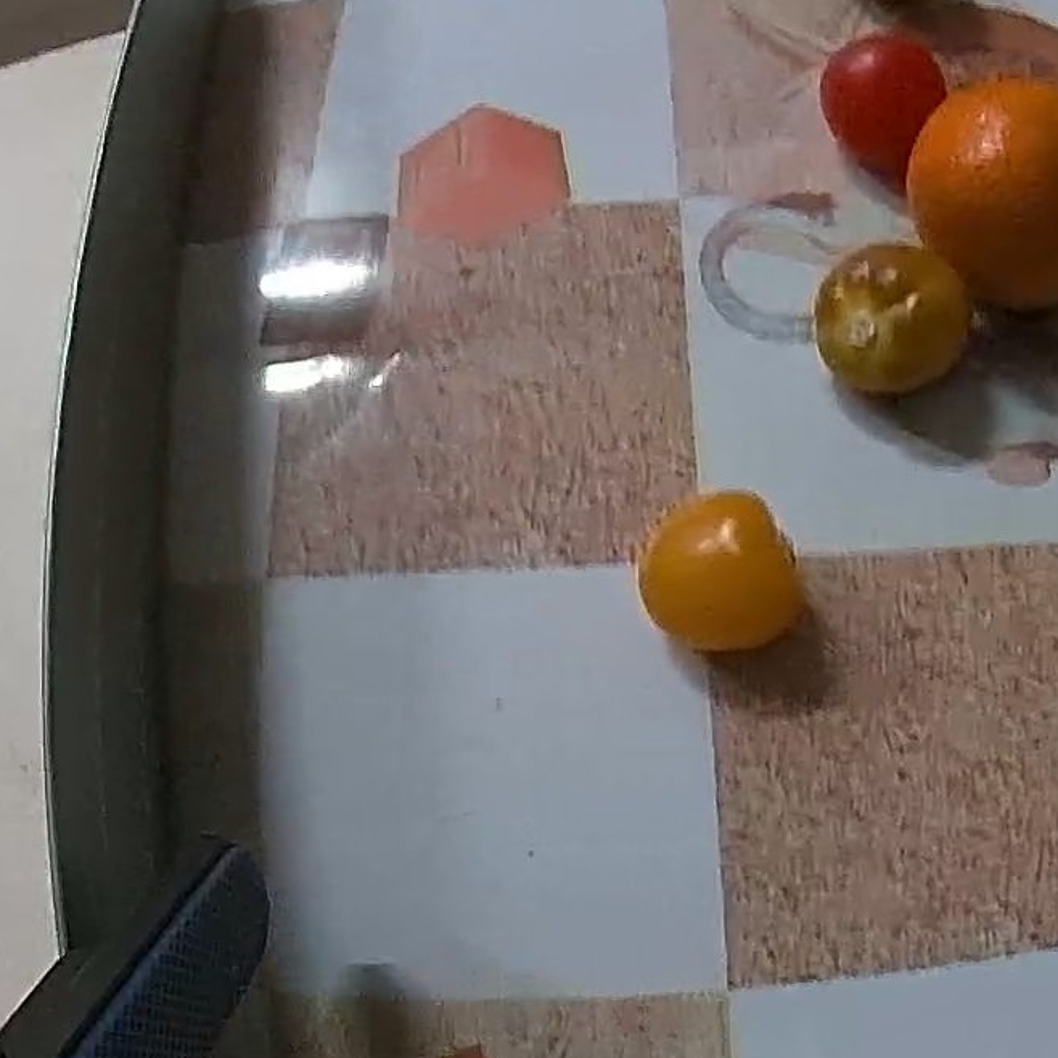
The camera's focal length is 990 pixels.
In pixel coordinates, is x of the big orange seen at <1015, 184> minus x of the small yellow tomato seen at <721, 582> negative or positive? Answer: positive
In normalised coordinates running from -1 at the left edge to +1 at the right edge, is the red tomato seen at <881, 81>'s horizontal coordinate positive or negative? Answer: positive
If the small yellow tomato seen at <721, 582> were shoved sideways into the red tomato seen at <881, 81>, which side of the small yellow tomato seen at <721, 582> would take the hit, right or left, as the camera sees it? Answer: right
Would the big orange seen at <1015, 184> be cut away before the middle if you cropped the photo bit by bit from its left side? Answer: no
